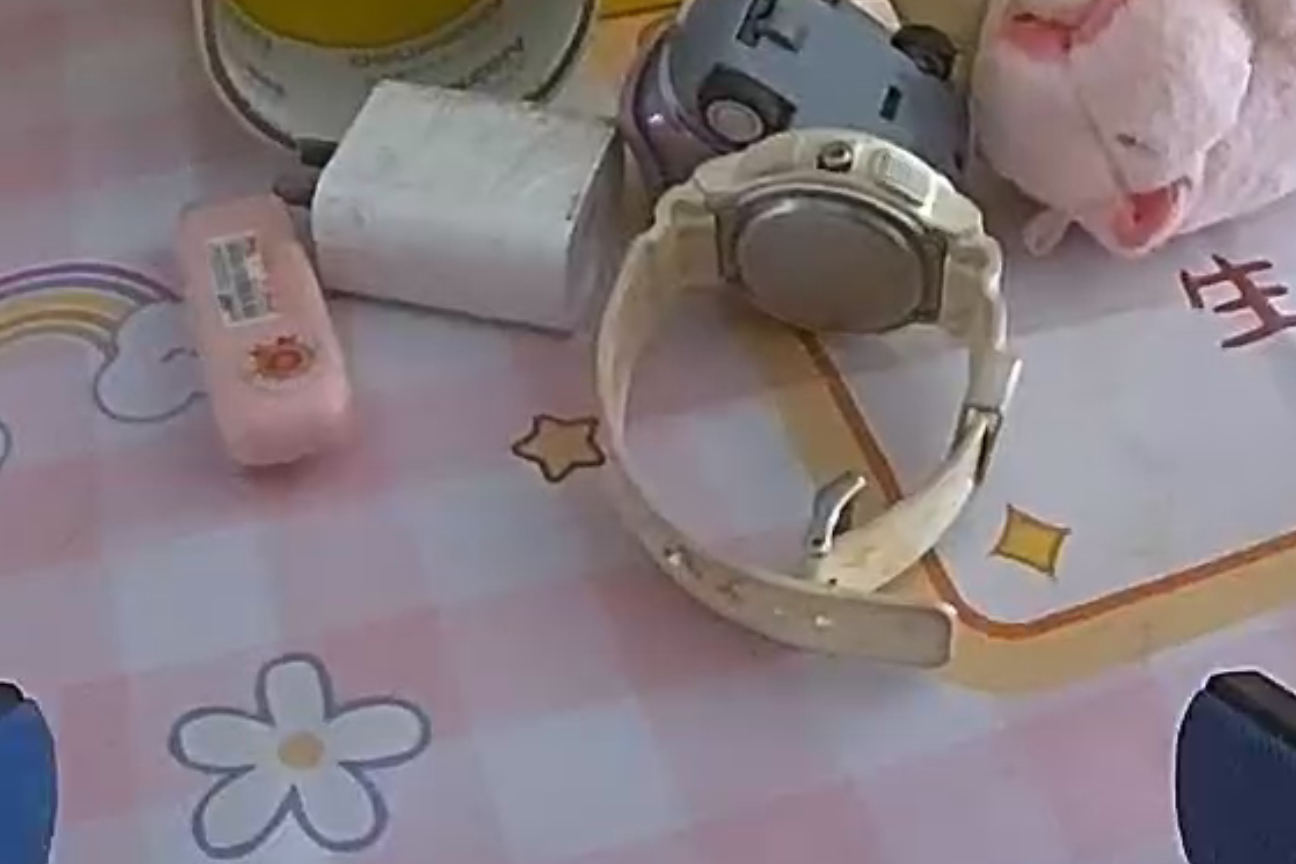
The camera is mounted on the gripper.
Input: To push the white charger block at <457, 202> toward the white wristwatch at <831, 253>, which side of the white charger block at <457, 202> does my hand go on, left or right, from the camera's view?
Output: left
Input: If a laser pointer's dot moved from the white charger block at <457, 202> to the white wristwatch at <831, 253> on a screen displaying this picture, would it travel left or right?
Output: right
